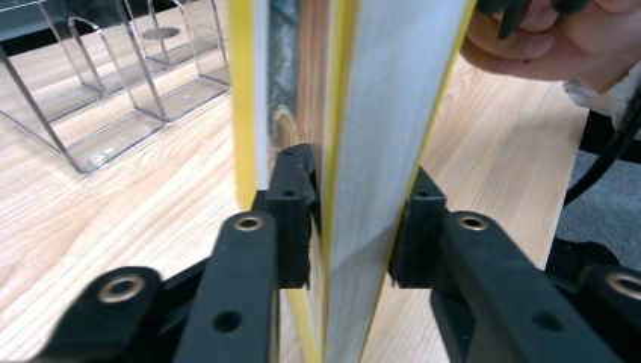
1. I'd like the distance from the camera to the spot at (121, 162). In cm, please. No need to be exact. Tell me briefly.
Approximately 26 cm.
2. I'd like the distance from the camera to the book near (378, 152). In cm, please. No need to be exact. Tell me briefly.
Approximately 7 cm.
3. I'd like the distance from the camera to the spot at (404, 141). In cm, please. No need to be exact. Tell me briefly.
Approximately 7 cm.
